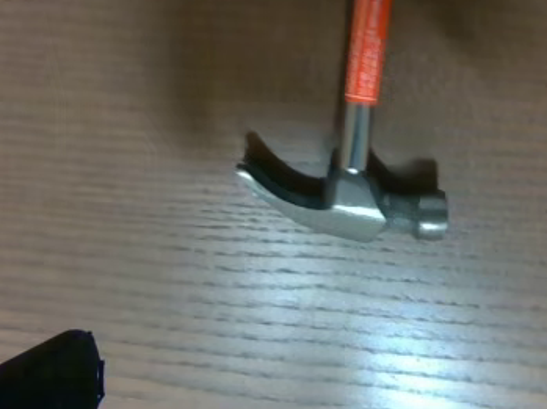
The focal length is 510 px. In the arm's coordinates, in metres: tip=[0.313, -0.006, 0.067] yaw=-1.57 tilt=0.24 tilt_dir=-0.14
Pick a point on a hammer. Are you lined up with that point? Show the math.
Hammer: at (339, 204)
Going straight down, the gripper lands at: (338, 245)
Offset right in the picture ≈ 0.000 m
Offset up in the picture ≈ 0.014 m
Picture right, in the arm's axes = (cos(yaw), sin(yaw)) = (cos(-1.57), sin(-1.57)) = (0.001, -1.000)
Picture up, in the arm's axes = (-sin(yaw), cos(yaw)) = (1.000, 0.001)
Move = offset right × picture right + offset up × picture up = 0.000 × (0.001, -1.000) + 0.014 × (1.000, 0.001) = (0.014, 0.000) m
New position = tip + move = (0.313, -0.006) + (0.014, 0.000) = (0.327, -0.006) m
Length of the move = √(0.014² + 0.000²) = 0.014 m
Lined up (within 0.02 m)? 0.014 < 0.02, so yes
